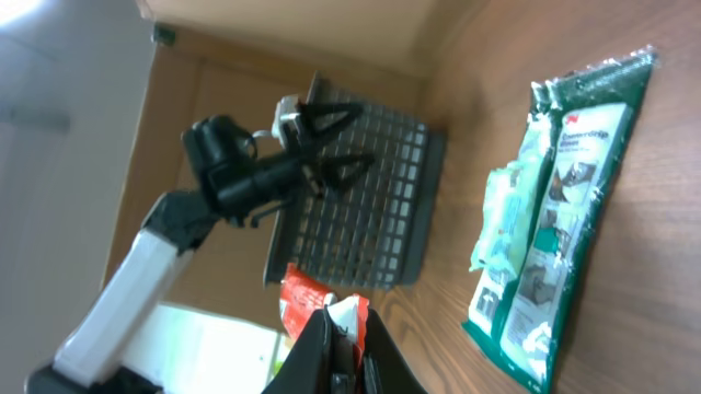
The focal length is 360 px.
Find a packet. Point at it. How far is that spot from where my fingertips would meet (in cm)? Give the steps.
Where the fingertips would meet: pixel (346, 326), depth ≈ 9.5 cm
Packet: pixel (597, 94), depth ≈ 31.0 cm
Ahead = object depth - fingertip depth = 31.0 - 9.5 = 21.5 cm
Right of the fingertips ≈ 22.1 cm
Down from the fingertips ≈ -12.4 cm
Straight-line distance = sqrt(ahead^2 + right^2 + down^2) = sqrt(21.5^2 + 22.1^2 + (-12.4)^2) = 33.2 cm
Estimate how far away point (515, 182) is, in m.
0.36
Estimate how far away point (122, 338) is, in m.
0.39
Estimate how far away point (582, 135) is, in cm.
30.6
